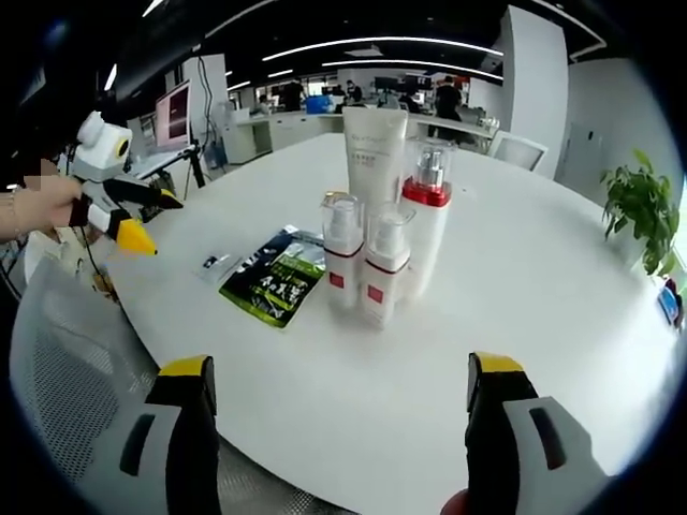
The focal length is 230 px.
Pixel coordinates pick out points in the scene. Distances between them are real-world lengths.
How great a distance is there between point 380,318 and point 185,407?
0.175 metres

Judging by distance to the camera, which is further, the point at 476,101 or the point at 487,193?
the point at 476,101

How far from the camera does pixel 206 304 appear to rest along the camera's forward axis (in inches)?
9.78

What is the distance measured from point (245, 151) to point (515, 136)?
12.036ft

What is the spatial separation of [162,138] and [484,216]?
108.3 cm

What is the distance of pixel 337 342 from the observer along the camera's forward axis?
20.9 cm

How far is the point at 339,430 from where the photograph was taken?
5.62 inches

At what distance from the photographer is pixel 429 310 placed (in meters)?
0.231

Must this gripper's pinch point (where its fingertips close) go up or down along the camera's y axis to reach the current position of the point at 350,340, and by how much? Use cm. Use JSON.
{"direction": "down", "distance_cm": 2.4}

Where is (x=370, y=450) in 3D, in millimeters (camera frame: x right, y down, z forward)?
(24, 148, 128)

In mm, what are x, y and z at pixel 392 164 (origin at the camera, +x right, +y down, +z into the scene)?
(42, -77, 172)

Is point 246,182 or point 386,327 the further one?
point 246,182

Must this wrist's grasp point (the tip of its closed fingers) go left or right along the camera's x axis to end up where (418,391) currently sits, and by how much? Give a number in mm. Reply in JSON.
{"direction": "right", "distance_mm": 56}

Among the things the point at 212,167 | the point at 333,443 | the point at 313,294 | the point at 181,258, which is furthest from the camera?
the point at 212,167

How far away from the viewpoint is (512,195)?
0.473 meters

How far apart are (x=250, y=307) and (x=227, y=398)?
0.109 metres

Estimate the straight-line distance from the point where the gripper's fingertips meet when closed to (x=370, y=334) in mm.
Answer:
91

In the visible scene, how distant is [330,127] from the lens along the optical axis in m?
2.455

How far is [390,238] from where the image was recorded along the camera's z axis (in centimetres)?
15.2

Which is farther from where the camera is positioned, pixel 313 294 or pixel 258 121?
pixel 258 121

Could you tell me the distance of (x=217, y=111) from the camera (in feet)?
9.349

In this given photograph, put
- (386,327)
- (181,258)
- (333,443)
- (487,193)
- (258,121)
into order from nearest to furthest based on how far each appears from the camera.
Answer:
(333,443) < (386,327) < (181,258) < (487,193) < (258,121)

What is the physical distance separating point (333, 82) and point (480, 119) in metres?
3.547

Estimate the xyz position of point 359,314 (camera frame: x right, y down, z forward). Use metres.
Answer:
(0.020, 0.059, 0.233)

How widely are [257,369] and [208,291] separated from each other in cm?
13.9

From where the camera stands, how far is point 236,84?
374.7 cm

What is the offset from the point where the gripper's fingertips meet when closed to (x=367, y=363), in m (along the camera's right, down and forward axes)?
(0.013, 0.040, 0.063)
